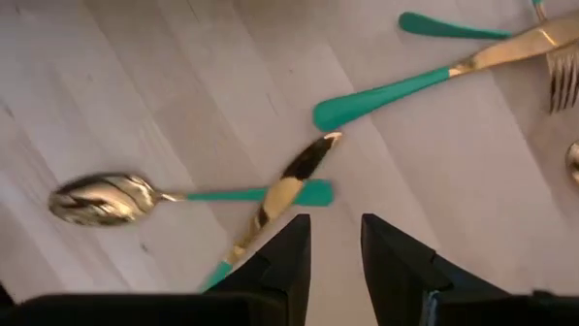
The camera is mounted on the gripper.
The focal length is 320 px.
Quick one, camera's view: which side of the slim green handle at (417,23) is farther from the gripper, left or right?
right
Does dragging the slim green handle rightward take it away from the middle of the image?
yes
